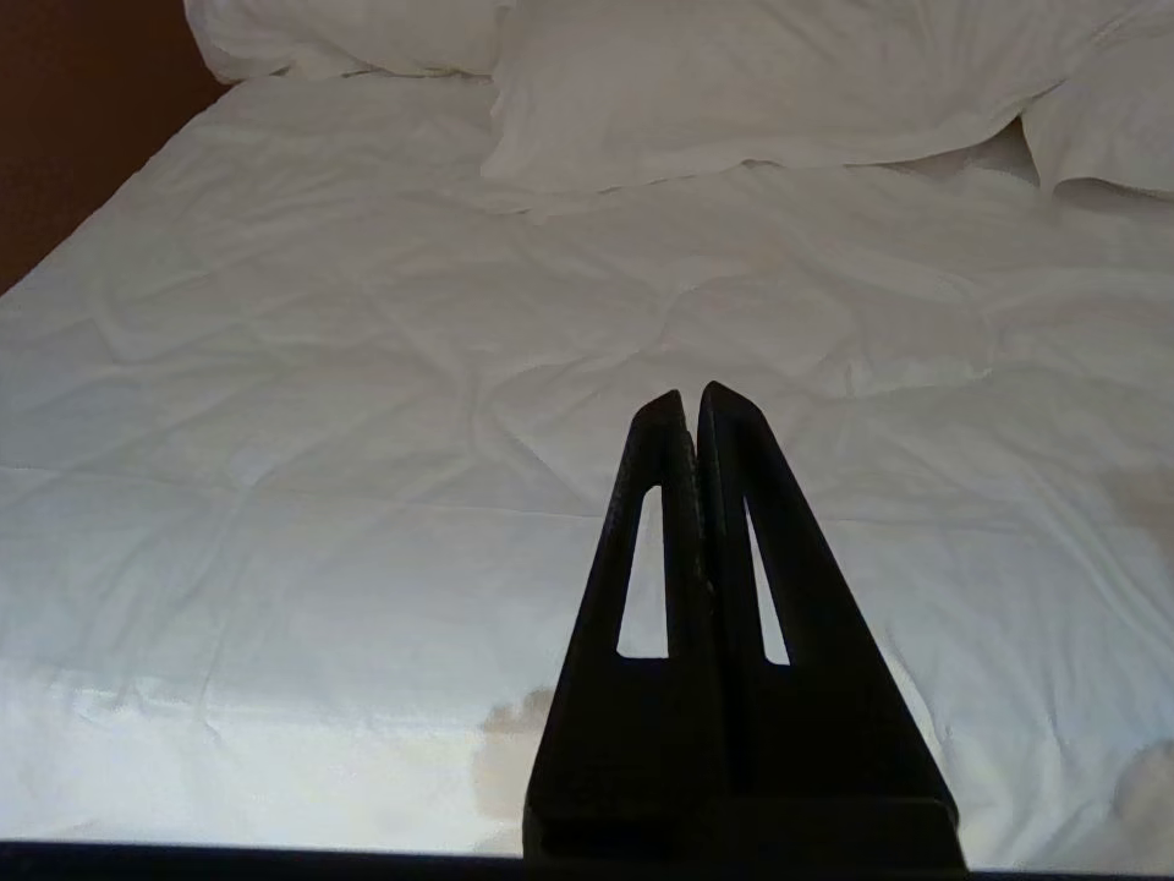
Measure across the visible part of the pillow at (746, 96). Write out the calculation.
True size ≈ 60.1 cm
Edge pixels: (499, 96), (1035, 96)
Size in the image = 1035 - 499 = 536 px
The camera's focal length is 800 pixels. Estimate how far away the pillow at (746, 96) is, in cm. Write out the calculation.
Depth = focal length * true size / size in the image = 800 * 60.1 / 536 = 89.7 cm
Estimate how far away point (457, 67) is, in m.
1.116
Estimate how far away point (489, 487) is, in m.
0.578
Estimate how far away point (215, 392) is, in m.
0.657
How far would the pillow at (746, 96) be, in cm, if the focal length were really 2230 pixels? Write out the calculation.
Depth = focal length * true size / size in the image = 2230 * 60.1 / 536 = 250.0 cm
